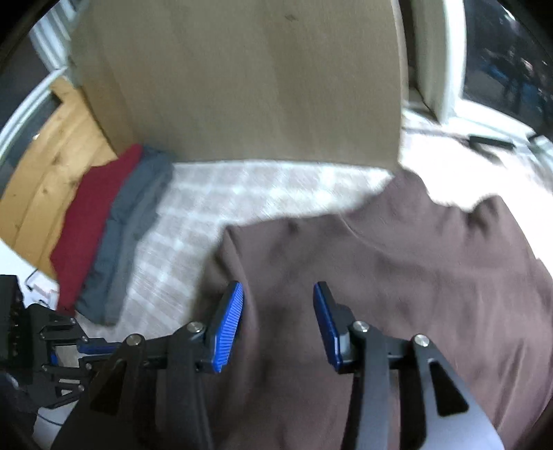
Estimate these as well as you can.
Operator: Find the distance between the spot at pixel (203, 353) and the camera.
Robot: Around 0.062 metres.
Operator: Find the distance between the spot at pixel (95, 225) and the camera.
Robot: Around 0.201 metres.
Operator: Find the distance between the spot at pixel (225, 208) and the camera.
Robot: Around 0.218 metres.
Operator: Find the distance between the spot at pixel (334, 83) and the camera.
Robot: Around 0.143 metres.
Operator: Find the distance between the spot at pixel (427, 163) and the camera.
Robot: Around 0.177 metres.
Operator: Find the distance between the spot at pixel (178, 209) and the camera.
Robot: Around 0.244 metres.
